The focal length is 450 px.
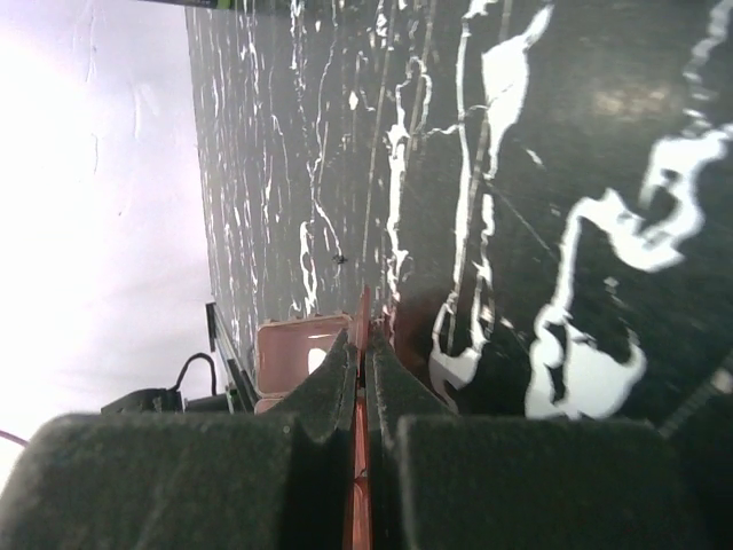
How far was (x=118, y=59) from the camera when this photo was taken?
659 millimetres

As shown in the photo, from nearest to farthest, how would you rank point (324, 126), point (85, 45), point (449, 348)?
point (449, 348), point (324, 126), point (85, 45)

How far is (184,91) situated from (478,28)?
726 mm

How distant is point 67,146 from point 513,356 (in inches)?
30.24

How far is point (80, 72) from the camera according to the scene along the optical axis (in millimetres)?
645

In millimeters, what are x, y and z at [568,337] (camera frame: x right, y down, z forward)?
(39, 11, 86)

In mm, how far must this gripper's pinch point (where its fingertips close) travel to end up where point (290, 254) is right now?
131

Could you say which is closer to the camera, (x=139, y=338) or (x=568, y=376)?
(x=568, y=376)

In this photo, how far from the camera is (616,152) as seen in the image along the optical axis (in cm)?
7.3

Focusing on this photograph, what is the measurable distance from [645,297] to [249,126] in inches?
12.48

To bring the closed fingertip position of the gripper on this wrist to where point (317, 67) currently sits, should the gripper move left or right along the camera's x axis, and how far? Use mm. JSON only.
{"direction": "left", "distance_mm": 20}

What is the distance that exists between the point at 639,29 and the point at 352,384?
0.08 meters

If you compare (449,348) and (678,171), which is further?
(449,348)

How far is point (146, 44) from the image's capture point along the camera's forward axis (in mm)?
669

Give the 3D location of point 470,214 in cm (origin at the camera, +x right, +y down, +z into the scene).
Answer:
(2.5, -1.6, 11.0)

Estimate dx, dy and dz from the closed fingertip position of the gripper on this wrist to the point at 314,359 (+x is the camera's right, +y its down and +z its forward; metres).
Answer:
(-0.018, 0.009, 0.016)

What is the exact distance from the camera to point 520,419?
0.04 meters

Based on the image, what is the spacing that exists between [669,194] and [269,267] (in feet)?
0.93

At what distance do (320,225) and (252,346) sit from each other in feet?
0.86

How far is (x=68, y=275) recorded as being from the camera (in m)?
0.71

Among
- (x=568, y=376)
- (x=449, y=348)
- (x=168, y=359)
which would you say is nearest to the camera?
(x=568, y=376)

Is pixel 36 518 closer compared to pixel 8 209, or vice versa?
pixel 36 518

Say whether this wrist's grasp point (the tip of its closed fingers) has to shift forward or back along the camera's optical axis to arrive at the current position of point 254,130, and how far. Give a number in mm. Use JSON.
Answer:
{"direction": "forward", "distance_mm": 166}

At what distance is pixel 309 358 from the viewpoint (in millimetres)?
166

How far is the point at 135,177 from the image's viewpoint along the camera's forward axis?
2.330ft

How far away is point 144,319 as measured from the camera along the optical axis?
774mm

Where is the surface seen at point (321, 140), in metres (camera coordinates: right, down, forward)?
(-0.020, -0.061, 0.197)
